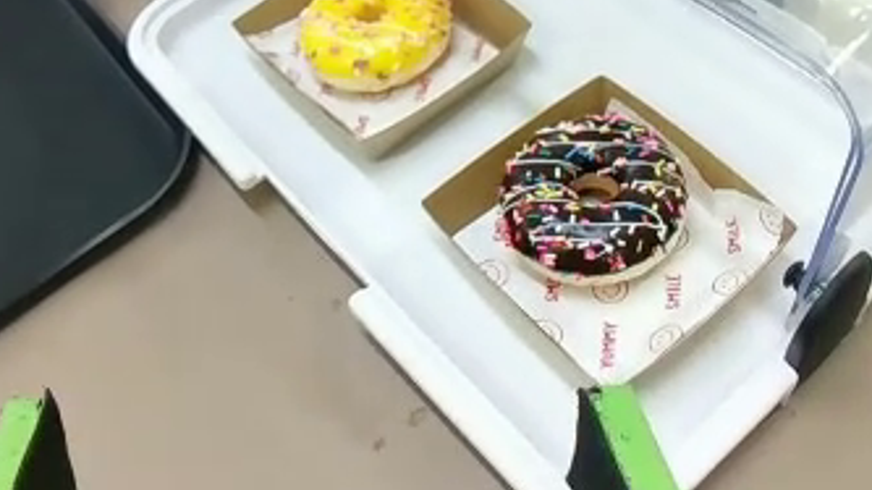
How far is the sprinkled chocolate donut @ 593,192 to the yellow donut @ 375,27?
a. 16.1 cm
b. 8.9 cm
a. 16.1 cm
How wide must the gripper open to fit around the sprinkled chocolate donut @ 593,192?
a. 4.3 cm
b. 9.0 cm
b. 9.0 cm
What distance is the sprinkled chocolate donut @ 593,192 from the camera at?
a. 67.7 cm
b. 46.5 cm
b. 46.5 cm
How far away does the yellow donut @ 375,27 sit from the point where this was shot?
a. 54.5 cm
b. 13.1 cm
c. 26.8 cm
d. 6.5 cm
a. 54.5 cm
